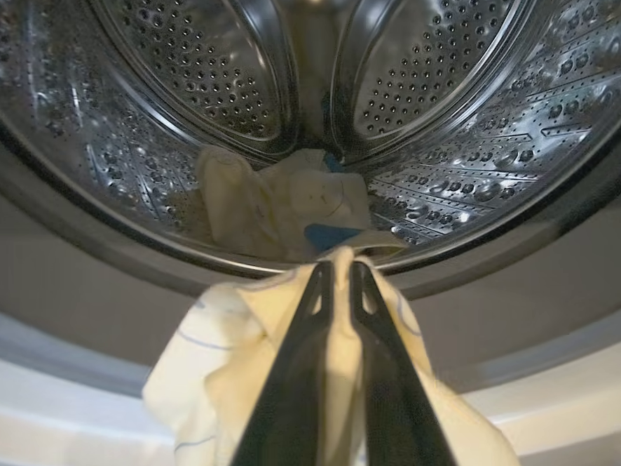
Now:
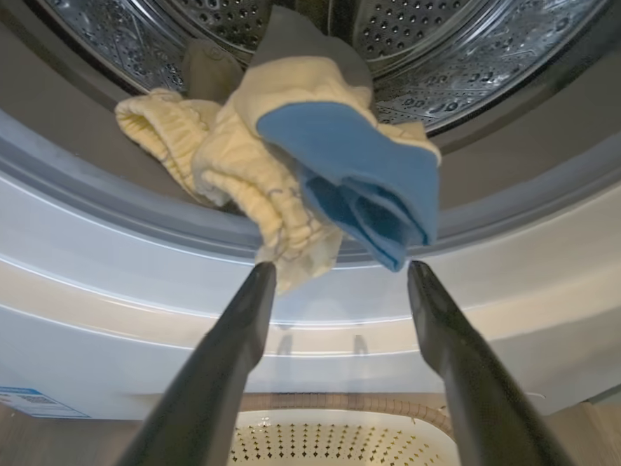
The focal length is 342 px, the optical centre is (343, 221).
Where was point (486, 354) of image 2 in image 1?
on the gripper
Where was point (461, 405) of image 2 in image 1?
on the gripper
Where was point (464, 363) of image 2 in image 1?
on the gripper
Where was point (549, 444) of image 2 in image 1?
on the gripper
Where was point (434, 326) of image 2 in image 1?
on the gripper
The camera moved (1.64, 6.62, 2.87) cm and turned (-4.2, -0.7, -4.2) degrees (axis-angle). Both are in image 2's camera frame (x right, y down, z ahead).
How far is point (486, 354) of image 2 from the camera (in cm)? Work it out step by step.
In image 1: it moves with the camera, so can't triangulate
Depth by eye ≈ 7.2 cm
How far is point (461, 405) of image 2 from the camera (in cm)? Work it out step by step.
In image 1: it moves with the camera, so can't triangulate
Depth by eye ≈ 6.8 cm
